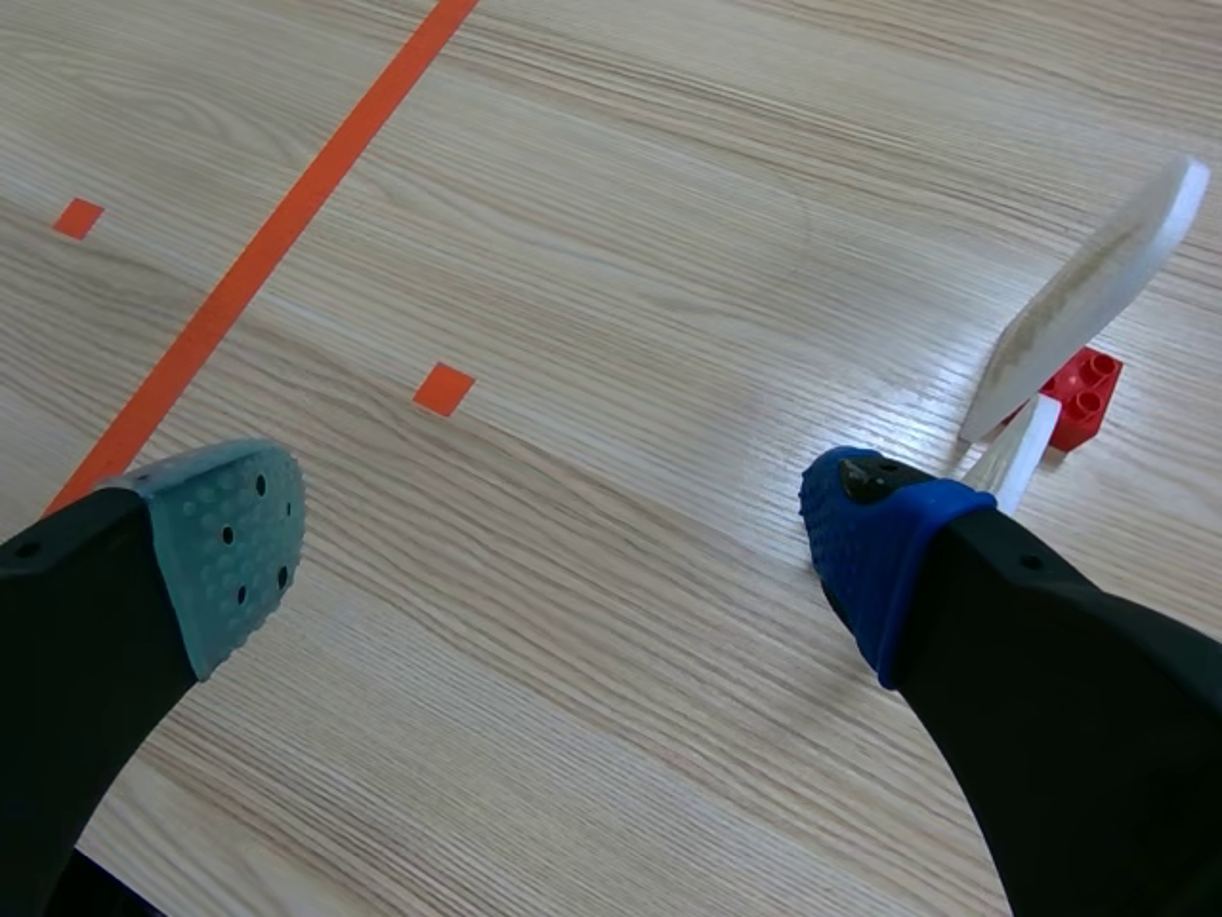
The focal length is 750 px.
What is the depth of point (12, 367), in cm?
33.8
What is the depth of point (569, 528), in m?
0.291
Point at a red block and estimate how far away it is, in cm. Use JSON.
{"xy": [1083, 383], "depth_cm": 27.2}
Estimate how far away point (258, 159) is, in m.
0.369
